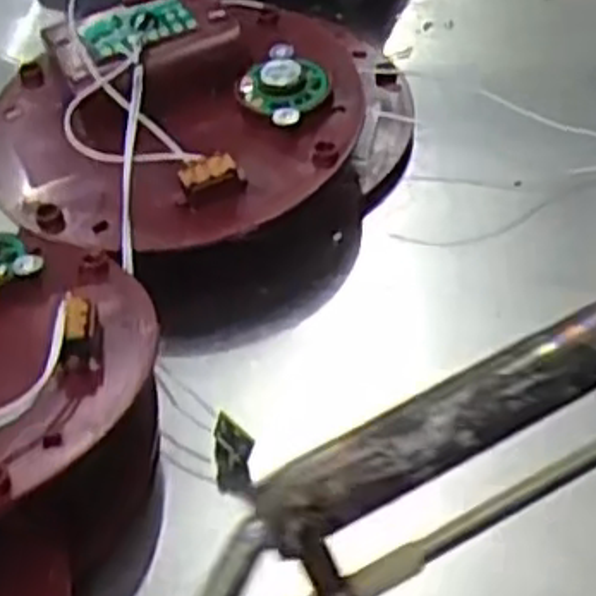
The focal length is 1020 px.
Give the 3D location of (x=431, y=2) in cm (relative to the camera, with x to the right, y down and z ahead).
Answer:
(5.4, -12.0, 40.7)

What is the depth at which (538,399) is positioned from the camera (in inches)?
6.07

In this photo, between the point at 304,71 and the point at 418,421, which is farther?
the point at 304,71

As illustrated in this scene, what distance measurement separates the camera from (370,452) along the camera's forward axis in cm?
15.0

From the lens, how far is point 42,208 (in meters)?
0.305

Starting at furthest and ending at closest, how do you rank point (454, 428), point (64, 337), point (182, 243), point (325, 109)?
point (325, 109), point (182, 243), point (64, 337), point (454, 428)

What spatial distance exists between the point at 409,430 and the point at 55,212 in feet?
0.599

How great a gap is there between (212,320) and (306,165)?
2.20 inches

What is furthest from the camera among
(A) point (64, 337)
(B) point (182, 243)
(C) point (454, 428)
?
(B) point (182, 243)

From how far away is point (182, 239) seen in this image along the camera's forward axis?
0.293m

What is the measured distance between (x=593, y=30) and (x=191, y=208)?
0.227 m

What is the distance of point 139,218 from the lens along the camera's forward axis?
0.297m

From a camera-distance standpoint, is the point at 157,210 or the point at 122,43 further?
the point at 122,43

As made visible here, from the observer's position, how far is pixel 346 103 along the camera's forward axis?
1.071ft

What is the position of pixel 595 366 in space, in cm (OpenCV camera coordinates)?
(4.6, 1.1, 15.6)

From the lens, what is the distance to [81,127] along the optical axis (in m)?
0.331

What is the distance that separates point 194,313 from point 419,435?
0.564 ft

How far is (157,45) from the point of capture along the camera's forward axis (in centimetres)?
33.3

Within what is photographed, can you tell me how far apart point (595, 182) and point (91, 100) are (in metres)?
0.171

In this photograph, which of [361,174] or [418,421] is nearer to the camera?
[418,421]

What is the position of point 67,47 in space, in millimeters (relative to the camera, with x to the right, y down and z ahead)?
(-76, -83, 339)

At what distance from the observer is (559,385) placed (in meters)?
0.155

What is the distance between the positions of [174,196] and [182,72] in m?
0.057
